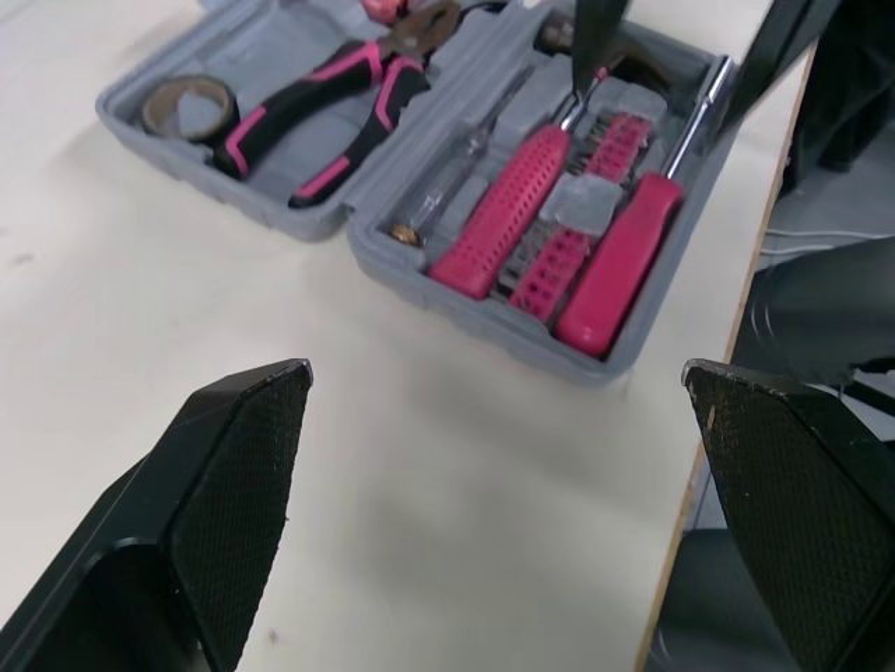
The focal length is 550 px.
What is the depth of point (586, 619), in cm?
17.1
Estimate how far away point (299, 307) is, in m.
0.215
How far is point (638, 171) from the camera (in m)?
0.245
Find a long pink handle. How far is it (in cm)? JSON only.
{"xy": [617, 266], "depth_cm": 21.3}
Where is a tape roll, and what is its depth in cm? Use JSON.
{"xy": [189, 105], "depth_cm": 24.9}
